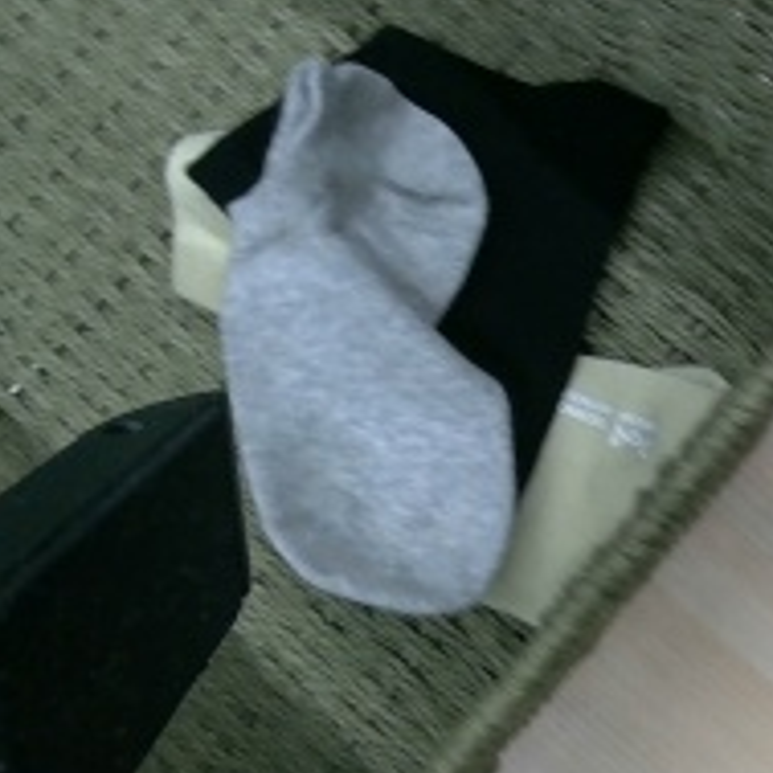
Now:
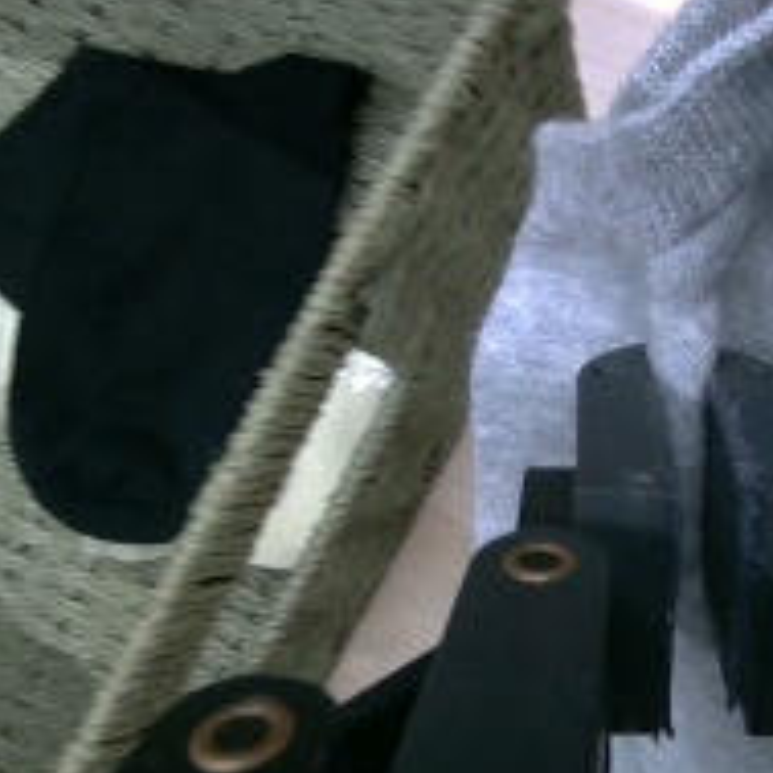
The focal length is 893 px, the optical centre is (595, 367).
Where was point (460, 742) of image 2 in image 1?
on the gripper
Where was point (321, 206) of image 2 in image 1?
[592, 241]
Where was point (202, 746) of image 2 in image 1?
on the gripper
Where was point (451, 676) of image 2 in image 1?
on the gripper
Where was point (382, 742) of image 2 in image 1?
on the gripper
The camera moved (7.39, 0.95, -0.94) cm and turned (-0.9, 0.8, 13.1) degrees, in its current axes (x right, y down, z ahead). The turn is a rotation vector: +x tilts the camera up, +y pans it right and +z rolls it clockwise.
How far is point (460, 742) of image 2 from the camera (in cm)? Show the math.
Same point in image 1: it moves with the camera, so can't triangulate
Estimated depth ~ 5.4 cm
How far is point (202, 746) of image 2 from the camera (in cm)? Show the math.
Same point in image 1: it moves with the camera, so can't triangulate
Estimated depth ~ 5.6 cm
